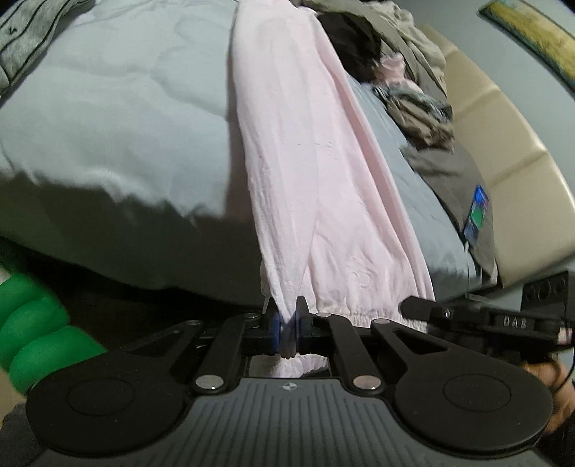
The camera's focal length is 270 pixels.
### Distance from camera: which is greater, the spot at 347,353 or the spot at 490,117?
The spot at 490,117

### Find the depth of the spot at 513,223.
90.3 cm

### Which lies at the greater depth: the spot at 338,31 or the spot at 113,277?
The spot at 338,31

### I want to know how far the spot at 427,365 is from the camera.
6.2 cm

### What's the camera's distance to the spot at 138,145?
16.2 cm

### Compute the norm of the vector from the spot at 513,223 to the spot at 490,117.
57.3 cm

